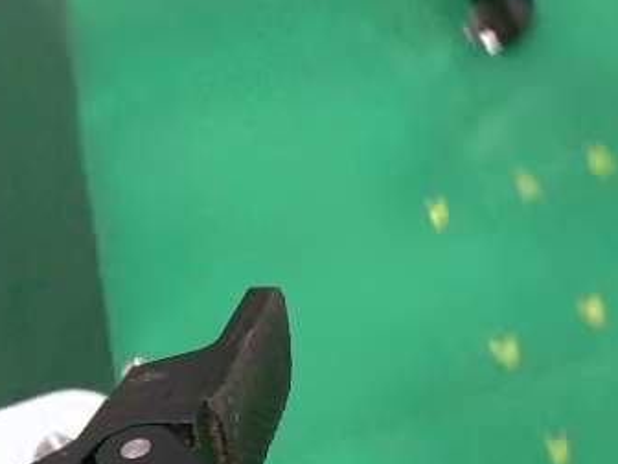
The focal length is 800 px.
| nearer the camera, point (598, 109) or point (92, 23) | point (598, 109) |
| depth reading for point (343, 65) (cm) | 49.0 |
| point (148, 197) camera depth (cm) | 46.4 |
